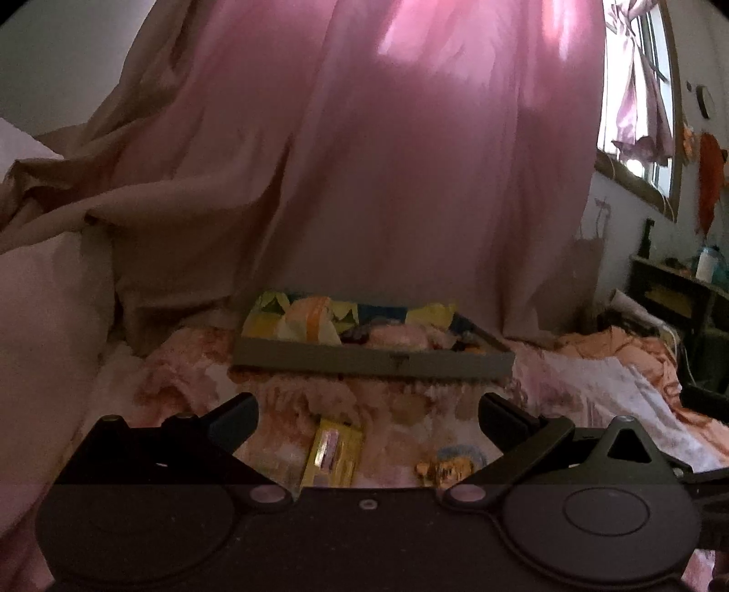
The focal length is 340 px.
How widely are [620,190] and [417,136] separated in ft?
2.645

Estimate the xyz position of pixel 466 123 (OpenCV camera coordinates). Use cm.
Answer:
(19.2, -37.0, 56.7)

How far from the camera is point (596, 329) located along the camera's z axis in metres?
0.877

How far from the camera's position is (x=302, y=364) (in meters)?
0.362

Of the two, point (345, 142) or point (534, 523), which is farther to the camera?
point (345, 142)

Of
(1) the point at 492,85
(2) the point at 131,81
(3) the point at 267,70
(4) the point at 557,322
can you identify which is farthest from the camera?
(4) the point at 557,322

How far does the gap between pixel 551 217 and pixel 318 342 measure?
64.6cm

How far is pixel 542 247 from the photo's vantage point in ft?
2.377

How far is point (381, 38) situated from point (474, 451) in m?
0.764

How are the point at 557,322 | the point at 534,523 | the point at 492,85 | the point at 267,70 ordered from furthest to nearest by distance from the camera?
the point at 557,322 > the point at 492,85 > the point at 267,70 > the point at 534,523

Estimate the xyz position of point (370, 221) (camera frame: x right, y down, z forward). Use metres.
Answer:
(0.007, -0.172, 0.614)

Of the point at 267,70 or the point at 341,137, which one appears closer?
the point at 267,70

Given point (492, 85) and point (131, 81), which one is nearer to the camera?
point (131, 81)

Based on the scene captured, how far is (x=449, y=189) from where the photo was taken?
61.7 cm

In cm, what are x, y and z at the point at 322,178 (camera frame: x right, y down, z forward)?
(-8.0, -24.7, 58.3)

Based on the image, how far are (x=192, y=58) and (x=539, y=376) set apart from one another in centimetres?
72.8

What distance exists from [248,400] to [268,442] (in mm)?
236

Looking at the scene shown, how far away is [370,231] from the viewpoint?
0.618 meters

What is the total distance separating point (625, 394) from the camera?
0.535m

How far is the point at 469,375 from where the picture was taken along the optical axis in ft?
1.338

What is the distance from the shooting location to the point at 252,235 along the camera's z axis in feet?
1.582

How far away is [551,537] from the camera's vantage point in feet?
0.134

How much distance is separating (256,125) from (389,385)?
44.0cm
